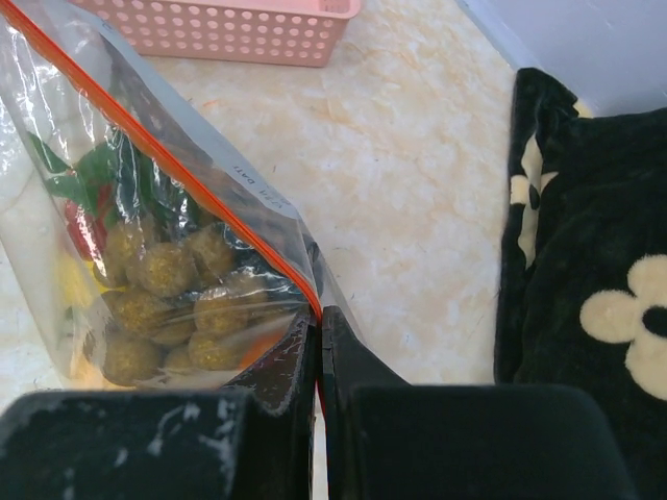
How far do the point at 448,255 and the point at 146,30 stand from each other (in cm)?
36.0

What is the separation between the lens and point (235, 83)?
416mm

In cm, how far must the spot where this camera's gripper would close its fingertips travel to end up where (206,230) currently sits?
5.4

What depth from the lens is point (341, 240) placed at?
0.406 metres

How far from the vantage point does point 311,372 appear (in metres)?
0.084

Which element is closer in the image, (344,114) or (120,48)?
(120,48)

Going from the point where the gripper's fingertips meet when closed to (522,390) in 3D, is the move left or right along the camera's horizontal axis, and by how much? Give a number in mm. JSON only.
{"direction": "right", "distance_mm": 20}

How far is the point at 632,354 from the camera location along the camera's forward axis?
27.9cm

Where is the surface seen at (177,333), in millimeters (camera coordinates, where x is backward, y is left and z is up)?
(-167, 64, -33)

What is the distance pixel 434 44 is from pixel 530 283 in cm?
31.1

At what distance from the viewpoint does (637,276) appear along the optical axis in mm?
301

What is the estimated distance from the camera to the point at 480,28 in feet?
1.718

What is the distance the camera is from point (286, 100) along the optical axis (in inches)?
16.78

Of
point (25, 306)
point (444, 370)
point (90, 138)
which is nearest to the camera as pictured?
point (90, 138)

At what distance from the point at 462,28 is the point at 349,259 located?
0.346m

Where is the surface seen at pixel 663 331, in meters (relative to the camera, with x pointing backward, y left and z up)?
(-0.273, -0.223, -0.053)

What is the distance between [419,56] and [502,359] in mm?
357

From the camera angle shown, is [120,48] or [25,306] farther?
[25,306]

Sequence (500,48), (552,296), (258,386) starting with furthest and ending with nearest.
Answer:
(500,48), (552,296), (258,386)

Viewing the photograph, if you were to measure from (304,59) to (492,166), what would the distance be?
243mm

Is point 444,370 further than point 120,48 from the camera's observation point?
Yes

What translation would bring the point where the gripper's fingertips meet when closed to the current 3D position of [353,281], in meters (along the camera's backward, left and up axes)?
(-0.249, -0.024, -0.007)

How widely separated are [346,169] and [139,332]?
0.983 ft

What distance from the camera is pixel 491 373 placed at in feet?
1.352

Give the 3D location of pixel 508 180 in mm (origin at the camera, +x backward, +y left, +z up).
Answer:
(-474, -204, 85)

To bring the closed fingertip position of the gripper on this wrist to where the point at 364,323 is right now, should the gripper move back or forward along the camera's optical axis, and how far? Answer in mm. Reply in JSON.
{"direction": "forward", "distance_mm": 242}

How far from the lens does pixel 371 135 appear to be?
17.41 inches
